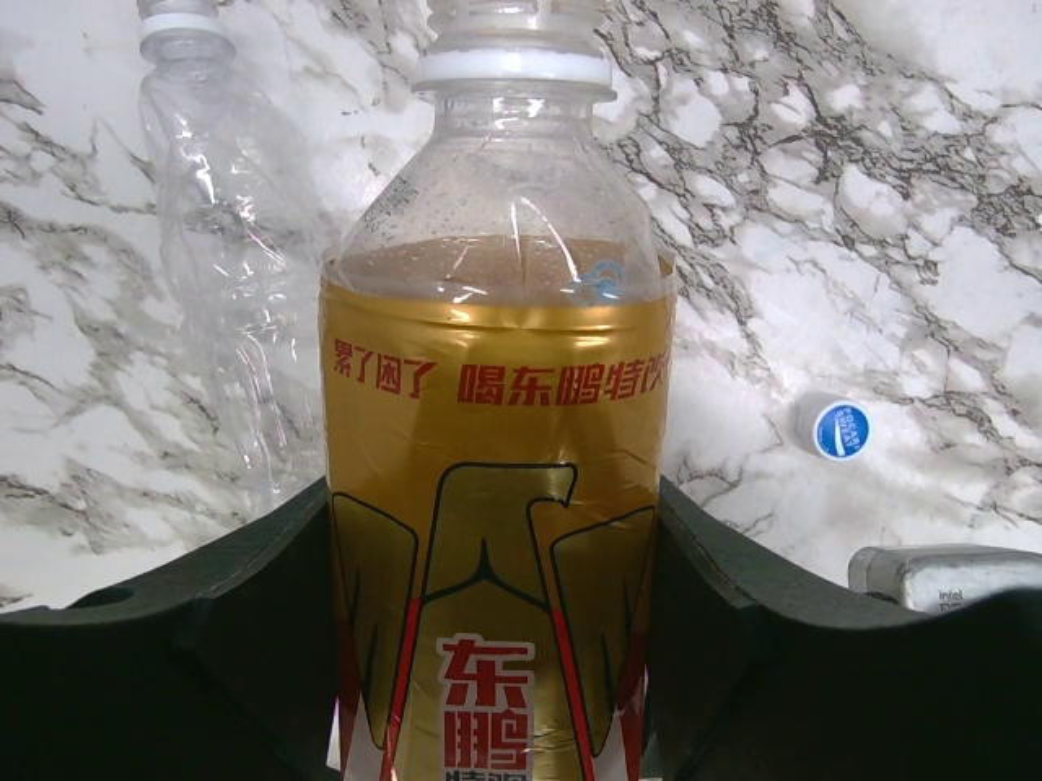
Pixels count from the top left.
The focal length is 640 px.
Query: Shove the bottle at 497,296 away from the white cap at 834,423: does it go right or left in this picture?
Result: left
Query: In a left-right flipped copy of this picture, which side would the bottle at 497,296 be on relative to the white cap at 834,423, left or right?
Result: right
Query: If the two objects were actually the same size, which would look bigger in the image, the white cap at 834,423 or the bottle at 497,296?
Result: the bottle
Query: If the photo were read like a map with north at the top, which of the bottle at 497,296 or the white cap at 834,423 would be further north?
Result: the bottle
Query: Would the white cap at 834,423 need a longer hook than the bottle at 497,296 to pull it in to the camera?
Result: yes
